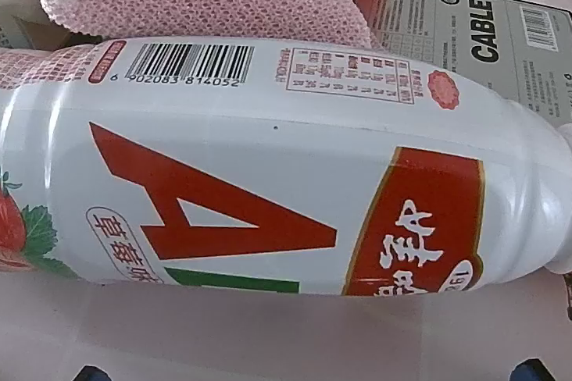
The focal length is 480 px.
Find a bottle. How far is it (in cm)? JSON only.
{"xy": [194, 161], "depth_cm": 8.7}
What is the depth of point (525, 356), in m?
0.125
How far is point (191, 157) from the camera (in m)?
0.087
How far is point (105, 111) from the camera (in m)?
0.088
